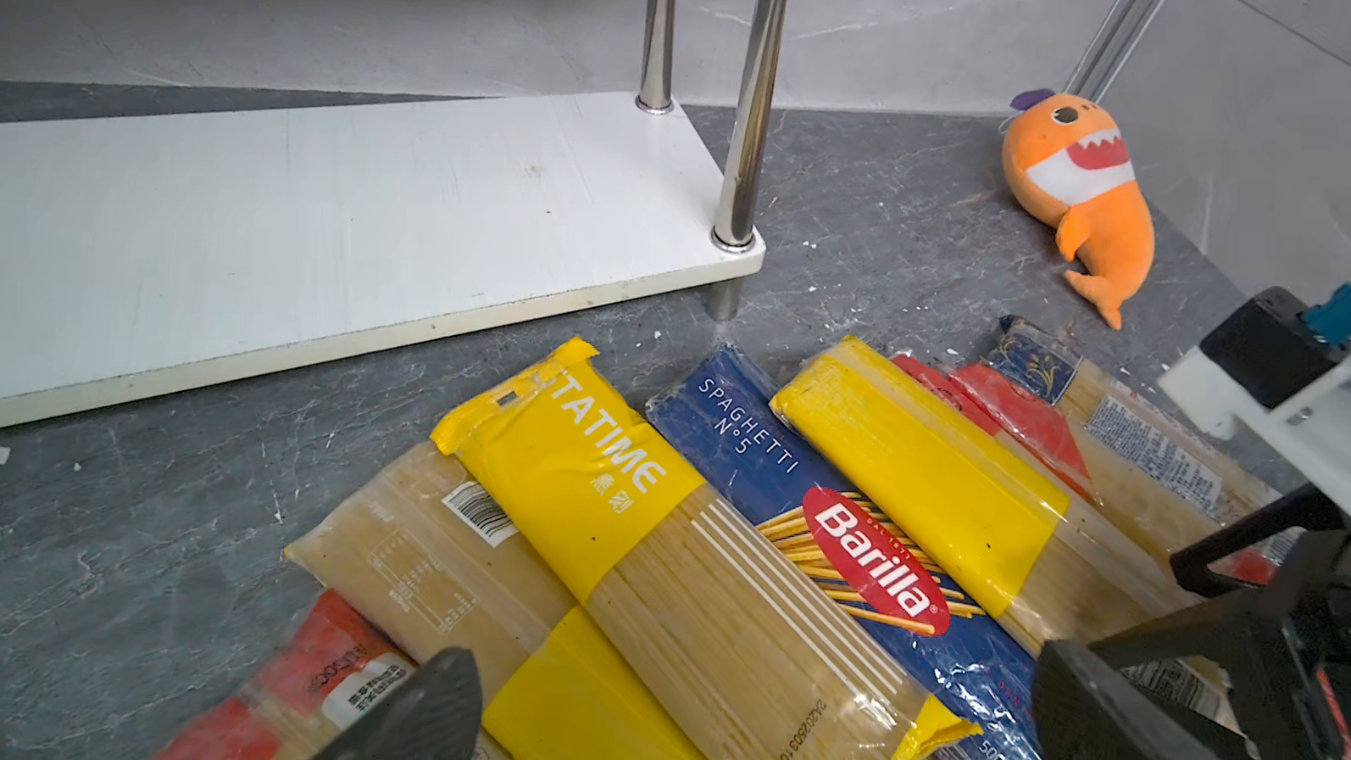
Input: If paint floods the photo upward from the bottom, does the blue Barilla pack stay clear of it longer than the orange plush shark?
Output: No.
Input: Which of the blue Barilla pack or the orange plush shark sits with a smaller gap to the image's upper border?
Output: The orange plush shark.
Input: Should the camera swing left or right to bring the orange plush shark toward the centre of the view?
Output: Right.
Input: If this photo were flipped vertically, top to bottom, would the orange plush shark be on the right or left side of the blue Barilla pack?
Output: Right.
